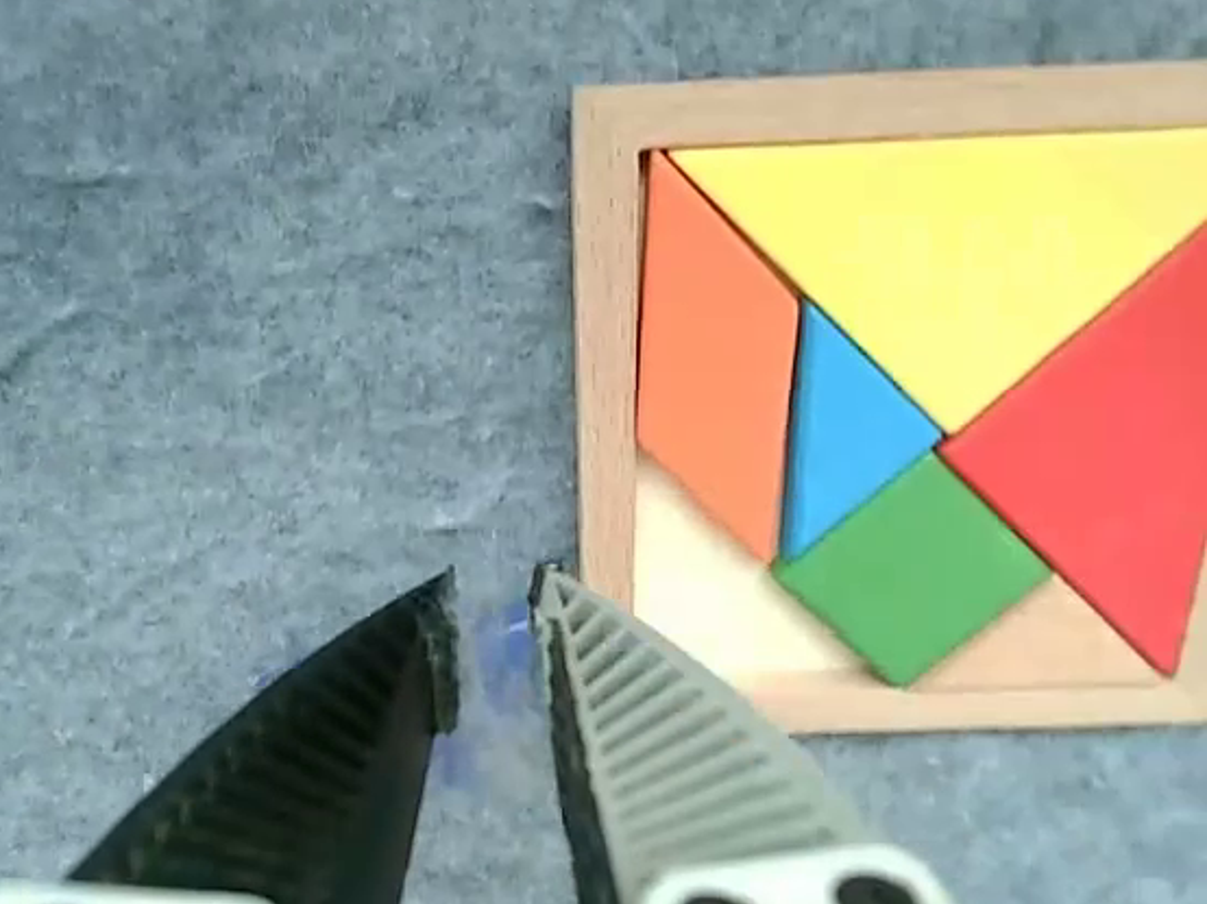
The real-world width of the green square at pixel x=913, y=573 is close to 3.4 centimetres.
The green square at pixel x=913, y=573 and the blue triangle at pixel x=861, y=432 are 2.9 centimetres apart.
